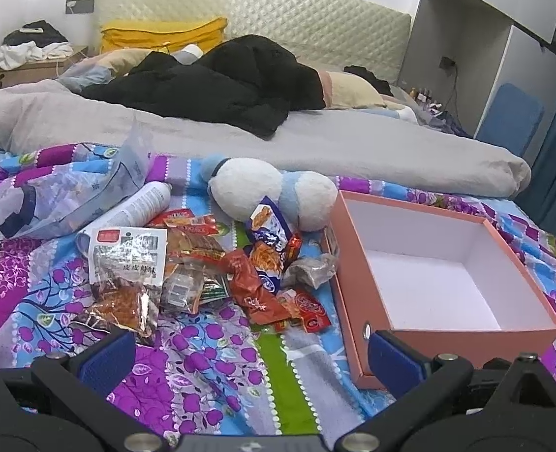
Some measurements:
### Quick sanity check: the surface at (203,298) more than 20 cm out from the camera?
yes

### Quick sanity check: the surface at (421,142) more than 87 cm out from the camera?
yes

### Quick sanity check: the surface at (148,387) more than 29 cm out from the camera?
yes

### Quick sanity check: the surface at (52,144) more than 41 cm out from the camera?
yes

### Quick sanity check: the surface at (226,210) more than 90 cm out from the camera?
no

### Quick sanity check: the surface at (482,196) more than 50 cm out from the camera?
yes

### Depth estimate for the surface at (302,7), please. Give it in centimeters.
181.1

